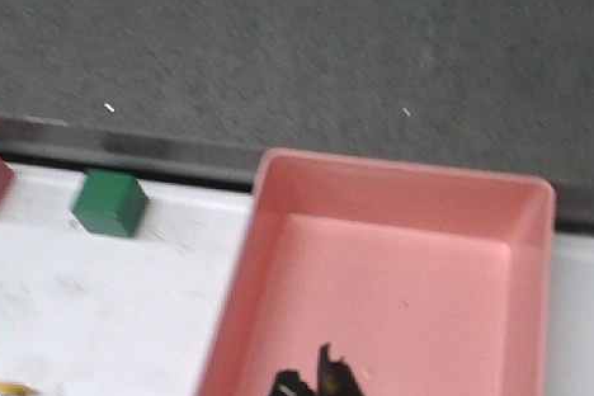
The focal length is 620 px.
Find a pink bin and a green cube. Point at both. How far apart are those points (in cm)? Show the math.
Pink bin: at (413, 267), depth ≈ 58.3 cm
Green cube: at (111, 203), depth ≈ 58.4 cm
Offset in the image plane ≈ 28.8 cm
Depth offset = 58.4 - 58.3 = 0.1 cm
Distance = √(offset in the image plane² + depth offset²) = √(28.8² + 0.1²) = 28.8 cm
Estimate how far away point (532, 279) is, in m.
0.496
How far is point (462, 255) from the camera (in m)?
0.585
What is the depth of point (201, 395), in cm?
44.5
